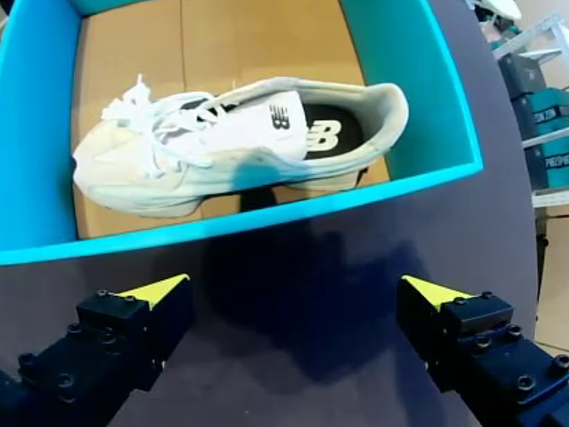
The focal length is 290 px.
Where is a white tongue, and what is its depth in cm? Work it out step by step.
Pixel: (270, 121)
Opposite edges: (215, 125), (305, 125)
Apparent size = 305 - 215 = 90 px
Physical size: about 6.3 cm
Depth = focal length * physical size / apparent size = 290 * 6.3 / 90 = 20.3 cm
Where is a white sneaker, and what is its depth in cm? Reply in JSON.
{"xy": [166, 153], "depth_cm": 18.2}
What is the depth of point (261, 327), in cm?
27.2
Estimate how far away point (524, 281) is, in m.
0.37
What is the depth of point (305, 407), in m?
0.27
